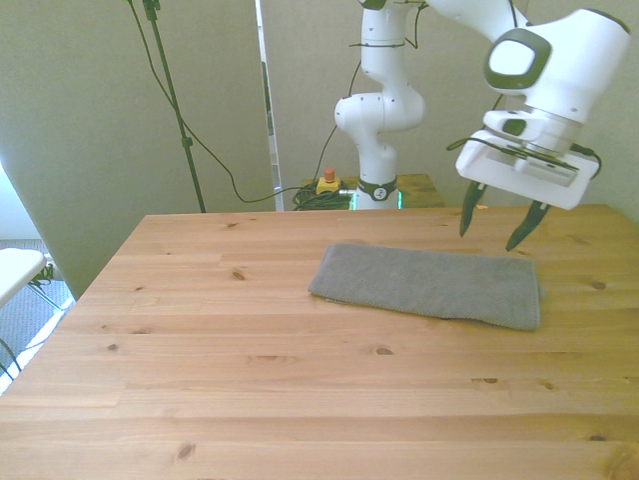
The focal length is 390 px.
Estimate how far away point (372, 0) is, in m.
0.80
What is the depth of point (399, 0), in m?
0.81
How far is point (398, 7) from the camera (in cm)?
83.0
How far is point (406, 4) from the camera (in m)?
0.82
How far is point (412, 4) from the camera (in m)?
0.83
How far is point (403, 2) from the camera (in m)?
0.82
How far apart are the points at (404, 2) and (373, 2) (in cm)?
6.9
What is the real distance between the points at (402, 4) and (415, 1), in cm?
2.9
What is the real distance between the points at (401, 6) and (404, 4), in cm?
0.7
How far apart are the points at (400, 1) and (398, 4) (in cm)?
0.8
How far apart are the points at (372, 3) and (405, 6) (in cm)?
7.8
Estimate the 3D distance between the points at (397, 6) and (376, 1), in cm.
5.5
